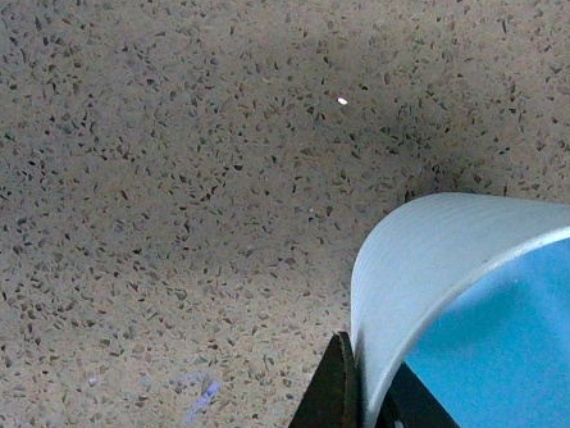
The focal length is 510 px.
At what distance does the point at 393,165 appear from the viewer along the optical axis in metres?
0.17

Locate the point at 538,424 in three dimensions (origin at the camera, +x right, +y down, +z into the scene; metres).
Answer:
(0.064, 0.053, 0.123)

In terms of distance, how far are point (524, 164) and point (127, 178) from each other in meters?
0.13

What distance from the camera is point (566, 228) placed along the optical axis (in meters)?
0.07

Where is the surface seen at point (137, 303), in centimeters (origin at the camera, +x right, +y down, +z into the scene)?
(-4.7, 2.9, 16.6)

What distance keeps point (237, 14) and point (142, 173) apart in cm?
5.9

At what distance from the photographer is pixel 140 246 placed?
16.6 centimetres

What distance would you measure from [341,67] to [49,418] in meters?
0.15

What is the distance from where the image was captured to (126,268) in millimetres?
166

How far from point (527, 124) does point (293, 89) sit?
0.254 ft

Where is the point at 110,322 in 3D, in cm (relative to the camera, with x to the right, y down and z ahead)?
(-5.6, 3.5, 16.6)

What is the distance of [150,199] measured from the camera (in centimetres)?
16.6

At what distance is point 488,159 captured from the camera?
16.6 centimetres

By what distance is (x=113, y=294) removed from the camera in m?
0.17

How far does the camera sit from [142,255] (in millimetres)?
166

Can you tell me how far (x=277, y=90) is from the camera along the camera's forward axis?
0.548ft

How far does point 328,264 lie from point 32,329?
0.10 metres

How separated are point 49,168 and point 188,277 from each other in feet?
0.18
